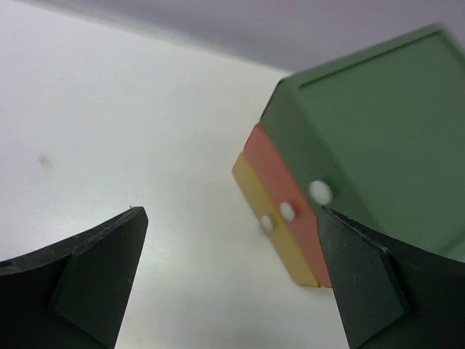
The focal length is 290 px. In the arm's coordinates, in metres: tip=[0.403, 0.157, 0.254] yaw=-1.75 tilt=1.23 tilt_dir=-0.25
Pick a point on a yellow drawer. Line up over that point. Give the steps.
Yellow drawer: pixel (254, 193)
Spot straight below the gripper: (195, 256)
Gap right in the image ~ 0.071 m
Gap up in the image ~ 0.078 m
Image right, in the arm's axes = (cos(yaw), sin(yaw)) = (cos(-1.75), sin(-1.75)) = (-0.178, -0.984)
Image up, in the arm's axes = (-sin(yaw), cos(yaw)) = (0.984, -0.178)
Move = gap right * image right + gap up * image up = 0.071 * (-0.178, -0.984) + 0.078 * (0.984, -0.178) = (0.064, -0.084) m
Target = tip + move = (0.403, 0.157) + (0.064, -0.084) = (0.467, 0.073) m
Length of the move = sqrt(0.064**2 + (-0.084)**2) = 0.106 m
Lined up before moving (within 0.02 m)? 0.106 >= 0.02, so no
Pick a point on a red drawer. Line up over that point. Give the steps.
Red drawer: pixel (272, 171)
Spot straight below the gripper: (195, 256)
Gap right in the image ~ 0.071 m
Gap up in the image ~ 0.080 m
Image right, in the arm's axes = (cos(yaw), sin(yaw)) = (cos(-1.75), sin(-1.75)) = (-0.178, -0.984)
Image up, in the arm's axes = (-sin(yaw), cos(yaw)) = (0.984, -0.178)
Move = gap right * image right + gap up * image up = 0.071 * (-0.178, -0.984) + 0.080 * (0.984, -0.178) = (0.066, -0.084) m
Target = tip + move = (0.403, 0.157) + (0.066, -0.084) = (0.469, 0.073) m
Length of the move = sqrt(0.066**2 + (-0.084)**2) = 0.107 m
Lined up before moving (within 0.02 m)? 0.107 >= 0.02, so no
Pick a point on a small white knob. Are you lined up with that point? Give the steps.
Small white knob: pixel (318, 191)
Spot straight below the gripper: (195, 256)
Gap right in the image ~ 0.090 m
Gap up in the image ~ 0.040 m
Image right, in the arm's axes = (cos(yaw), sin(yaw)) = (cos(-1.75), sin(-1.75)) = (-0.178, -0.984)
Image up, in the arm's axes = (-sin(yaw), cos(yaw)) = (0.984, -0.178)
Move = gap right * image right + gap up * image up = 0.090 * (-0.178, -0.984) + 0.040 * (0.984, -0.178) = (0.023, -0.096) m
Target = tip + move = (0.403, 0.157) + (0.023, -0.096) = (0.426, 0.061) m
Length of the move = sqrt(0.023**2 + (-0.096)**2) = 0.099 m
Lined up (within 0.02 m)? 0.099 >= 0.02, so no
